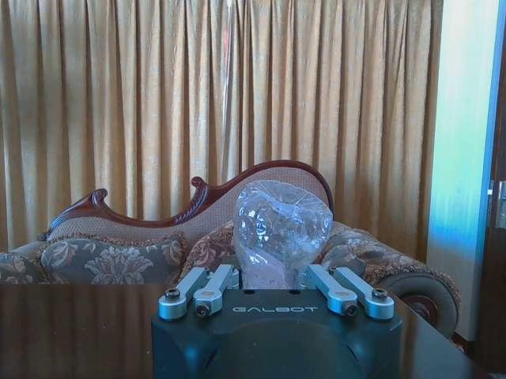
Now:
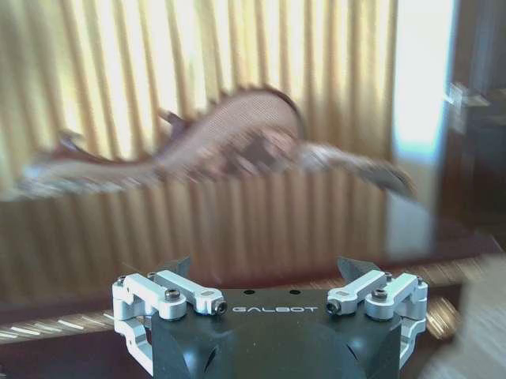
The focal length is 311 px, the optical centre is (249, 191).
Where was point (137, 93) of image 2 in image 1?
[169, 154]
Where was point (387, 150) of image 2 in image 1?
[421, 235]
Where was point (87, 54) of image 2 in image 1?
[128, 115]
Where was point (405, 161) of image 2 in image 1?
[440, 250]
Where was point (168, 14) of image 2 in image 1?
[209, 86]
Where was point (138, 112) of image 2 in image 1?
[168, 172]
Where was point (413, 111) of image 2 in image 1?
[450, 199]
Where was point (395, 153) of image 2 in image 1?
[429, 239]
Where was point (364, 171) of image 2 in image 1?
[404, 274]
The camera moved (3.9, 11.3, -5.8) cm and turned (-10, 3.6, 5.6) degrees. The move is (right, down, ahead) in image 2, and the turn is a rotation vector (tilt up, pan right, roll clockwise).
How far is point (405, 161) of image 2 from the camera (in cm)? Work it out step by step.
Match in image 1: (440, 250)
Lens distortion: small
With the camera's turn undone = (440, 250) rotated by (10, -3.6, -5.6) degrees = (414, 177)
Disparity in y = 177 - 161 = 16 px
Pixels from centre = 177 - 191 = -14 px
Depth = (focal length · move down - pixels from centre · move ahead) / disparity = (311 · 11.3 - (-14) · (-5.8)) / 16 = (3514.3 - 81.2) / 16 = 3433.1 / 16 = 214.6 cm
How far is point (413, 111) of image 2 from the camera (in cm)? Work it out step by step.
Match in image 1: (450, 199)
Lens distortion: small
With the camera's turn undone = (450, 199) rotated by (10, -3.6, -5.6) degrees = (423, 127)
Disparity in y = 127 - 111 = 16 px
Pixels from centre = 127 - 191 = -64 px
Depth = (focal length · move down - pixels from centre · move ahead) / disparity = (311 · 11.3 - (-64) · (-5.8)) / 16 = (3514.3 - 371.2) / 16 = 3143.1 / 16 = 196.4 cm
